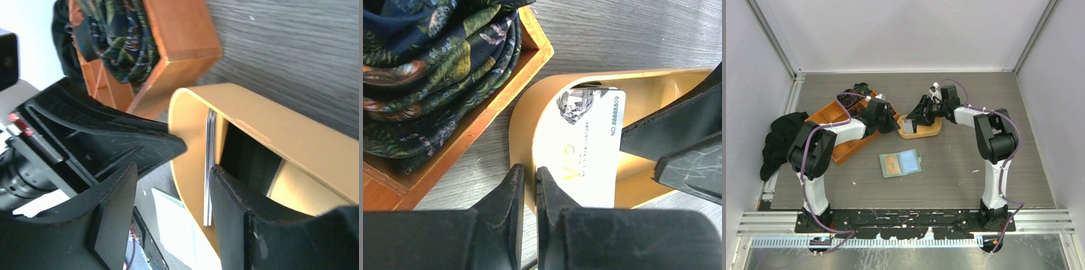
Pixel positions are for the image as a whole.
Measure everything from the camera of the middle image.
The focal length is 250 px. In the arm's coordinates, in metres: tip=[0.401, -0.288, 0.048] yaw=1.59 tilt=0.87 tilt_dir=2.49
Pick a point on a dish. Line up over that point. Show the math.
Dish: pixel (657, 93)
Where the gripper would land: (505, 159)
Error right in the image ≈ 0.159 m
Error up in the image ≈ 0.041 m
Image right, in the arm's axes = (cos(yaw), sin(yaw)) = (cos(1.59), sin(1.59)) = (-0.019, 1.000)
Image up, in the arm's axes = (-sin(yaw), cos(yaw)) = (-1.000, -0.019)
Move = error right × image right + error up × image up = 0.159 × (-0.019, 1.000) + 0.041 × (-1.000, -0.019) = (-0.044, 0.158) m
New position = tip + move = (0.401, -0.288) + (-0.044, 0.158) = (0.357, -0.130) m
Length of the move = √((-0.044)² + 0.158²) = 0.164 m
Lined up to begin with (within 0.02 m)? 0.164 ≥ 0.02, so no
